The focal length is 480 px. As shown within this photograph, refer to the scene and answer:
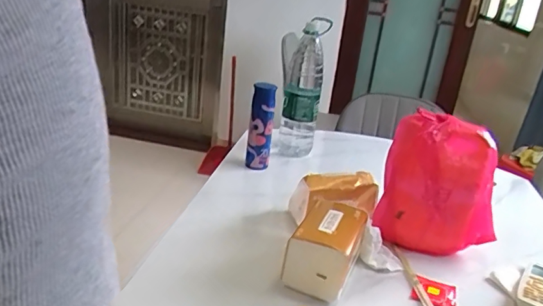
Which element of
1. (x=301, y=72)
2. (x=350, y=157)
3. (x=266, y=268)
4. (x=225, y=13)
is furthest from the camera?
(x=225, y=13)

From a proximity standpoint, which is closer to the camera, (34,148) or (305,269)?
(34,148)

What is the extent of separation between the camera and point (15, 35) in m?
0.135

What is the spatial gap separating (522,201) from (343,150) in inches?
20.56

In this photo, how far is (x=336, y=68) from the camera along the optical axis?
2490 millimetres

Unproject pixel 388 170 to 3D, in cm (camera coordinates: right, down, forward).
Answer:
(21.0, 3.0, 85.7)

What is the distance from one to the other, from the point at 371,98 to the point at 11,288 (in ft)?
4.419

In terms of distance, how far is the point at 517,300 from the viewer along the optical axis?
0.729m

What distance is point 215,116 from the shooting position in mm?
2941

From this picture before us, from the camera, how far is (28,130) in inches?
5.58

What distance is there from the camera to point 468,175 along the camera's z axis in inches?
30.77

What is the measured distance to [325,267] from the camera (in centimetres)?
68.1

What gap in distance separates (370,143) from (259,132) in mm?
474

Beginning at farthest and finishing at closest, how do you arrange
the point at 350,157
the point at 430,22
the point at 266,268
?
the point at 430,22
the point at 350,157
the point at 266,268

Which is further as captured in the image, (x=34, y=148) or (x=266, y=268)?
(x=266, y=268)

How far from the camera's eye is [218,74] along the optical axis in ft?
9.314

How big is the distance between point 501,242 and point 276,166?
54.0cm

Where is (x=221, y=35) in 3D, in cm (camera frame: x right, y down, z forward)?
(-28.8, -66.9, 273.2)

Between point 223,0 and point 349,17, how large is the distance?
731 mm

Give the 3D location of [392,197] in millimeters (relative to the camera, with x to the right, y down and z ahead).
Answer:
(221, 81, 872)

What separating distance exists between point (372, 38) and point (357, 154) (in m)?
1.094

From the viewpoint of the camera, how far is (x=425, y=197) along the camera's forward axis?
0.834 metres

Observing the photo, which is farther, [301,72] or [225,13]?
[225,13]
